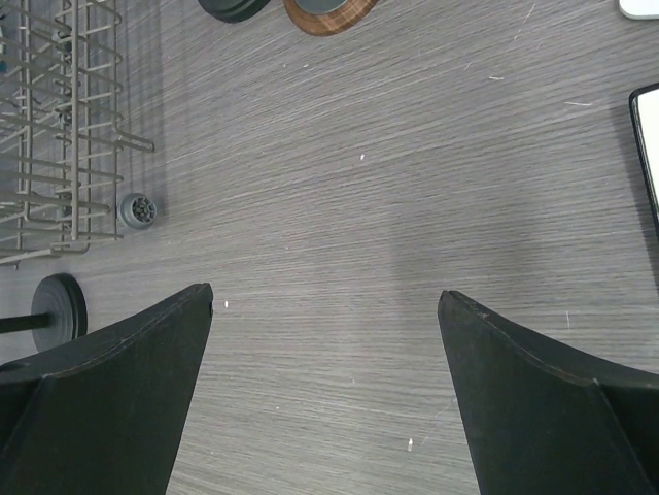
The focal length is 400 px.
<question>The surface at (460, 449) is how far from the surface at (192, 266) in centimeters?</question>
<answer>26.7</answer>
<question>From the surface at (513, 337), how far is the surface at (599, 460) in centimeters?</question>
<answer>3.3</answer>
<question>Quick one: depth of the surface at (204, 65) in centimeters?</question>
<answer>36.9</answer>
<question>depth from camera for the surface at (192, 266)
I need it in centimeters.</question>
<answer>37.3</answer>
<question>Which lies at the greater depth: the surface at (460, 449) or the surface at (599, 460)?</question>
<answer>surface at (460, 449)</answer>
